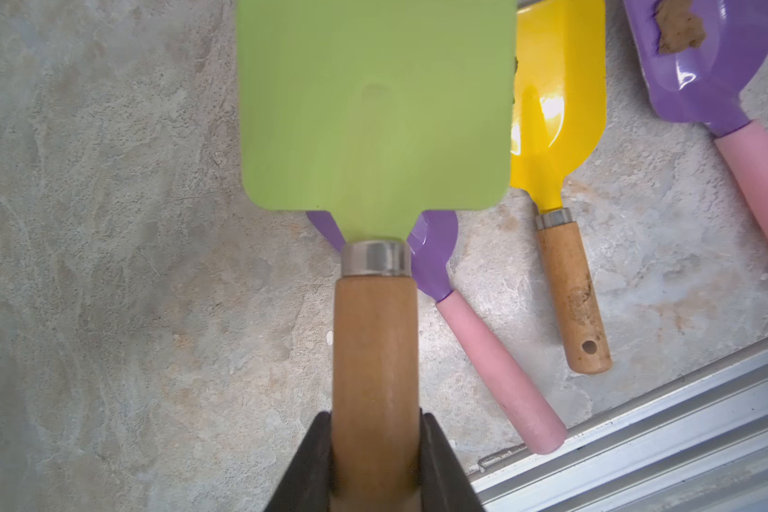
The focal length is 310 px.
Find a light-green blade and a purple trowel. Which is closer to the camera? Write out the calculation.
Light-green blade: pixel (377, 45), depth ~ 8.3 cm
Purple trowel: pixel (697, 80), depth ~ 16.7 cm
Depths: 8.3 < 16.7
Closer: light-green blade
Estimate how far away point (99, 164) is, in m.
0.21
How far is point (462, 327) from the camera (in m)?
0.19
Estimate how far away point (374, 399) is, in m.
0.07
